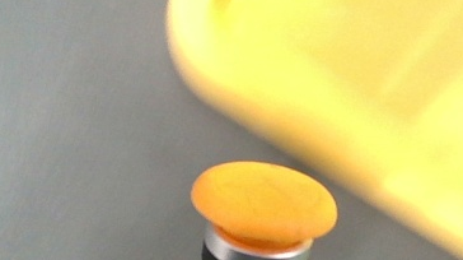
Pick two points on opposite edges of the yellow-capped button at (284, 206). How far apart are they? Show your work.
Physical size ≈ 4.1 cm
Edges: (195, 206), (335, 206)
Size in the image = 335 - 195 = 140 px
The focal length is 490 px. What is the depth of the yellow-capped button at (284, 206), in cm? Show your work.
Distance = focal length · physical size / size in the image = 490 · 4.1 / 140 = 14.3 cm
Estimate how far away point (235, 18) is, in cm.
20.8
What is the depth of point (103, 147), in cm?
22.6
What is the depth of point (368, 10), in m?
0.22
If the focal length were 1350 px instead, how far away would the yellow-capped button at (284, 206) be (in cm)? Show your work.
Distance = focal length · physical size / size in the image = 1350 · 4.1 / 140 = 39.5 cm
